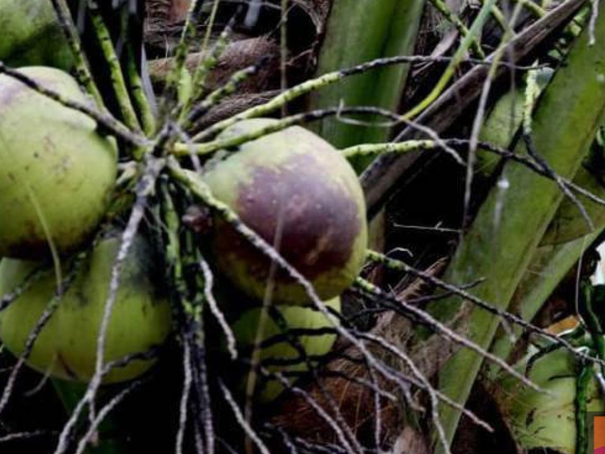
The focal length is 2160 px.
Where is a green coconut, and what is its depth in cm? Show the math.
Position in the image: (23, 168)
Edge pixels: (6, 257), (38, 67)
Size in pixels = √((38 − 6)² + (257 − 67)²) = 193 px
Physical size ≈ 19.5 cm
Distance = focal length × physical size ÷ size in pixels = 2160 × 19.5 ÷ 193 = 218.2 cm
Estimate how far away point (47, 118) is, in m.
2.20
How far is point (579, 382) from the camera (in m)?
3.08
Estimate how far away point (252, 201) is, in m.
2.19
